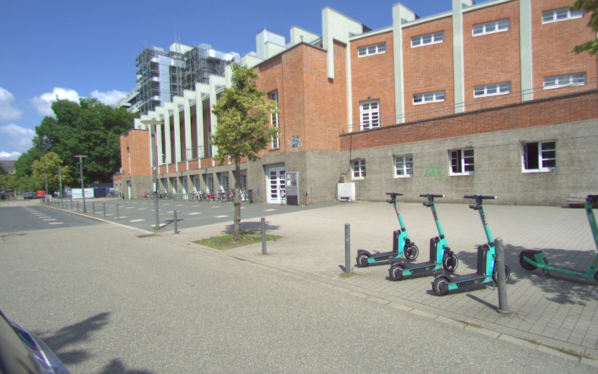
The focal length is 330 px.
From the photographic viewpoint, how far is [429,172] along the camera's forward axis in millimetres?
16073

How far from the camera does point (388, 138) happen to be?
17703mm

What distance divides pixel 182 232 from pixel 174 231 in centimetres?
56

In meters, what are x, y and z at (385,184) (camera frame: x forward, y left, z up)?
(17.98, -4.74, 0.14)

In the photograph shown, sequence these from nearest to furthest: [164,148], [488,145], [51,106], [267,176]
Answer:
[488,145]
[267,176]
[164,148]
[51,106]

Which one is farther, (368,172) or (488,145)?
(368,172)

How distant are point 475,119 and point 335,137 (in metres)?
7.96

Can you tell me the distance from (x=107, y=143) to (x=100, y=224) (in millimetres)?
59840

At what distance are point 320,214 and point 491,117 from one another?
332 inches

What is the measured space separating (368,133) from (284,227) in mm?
10226

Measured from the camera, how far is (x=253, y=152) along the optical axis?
342 inches

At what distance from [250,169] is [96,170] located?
55984 millimetres

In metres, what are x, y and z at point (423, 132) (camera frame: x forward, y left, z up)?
(16.24, -6.17, 2.66)

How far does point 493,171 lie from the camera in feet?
45.9

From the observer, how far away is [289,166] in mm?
19488

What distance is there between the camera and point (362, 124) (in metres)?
21.0

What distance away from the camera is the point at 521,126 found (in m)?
13.2

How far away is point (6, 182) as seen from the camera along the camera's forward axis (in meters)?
76.0

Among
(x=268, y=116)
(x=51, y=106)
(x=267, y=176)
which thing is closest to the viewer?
(x=268, y=116)

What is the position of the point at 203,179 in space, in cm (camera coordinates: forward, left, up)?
(3295, 960, 73)

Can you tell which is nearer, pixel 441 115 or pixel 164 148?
pixel 441 115

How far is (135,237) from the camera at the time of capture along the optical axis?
10027 mm

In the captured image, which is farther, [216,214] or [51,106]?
[51,106]
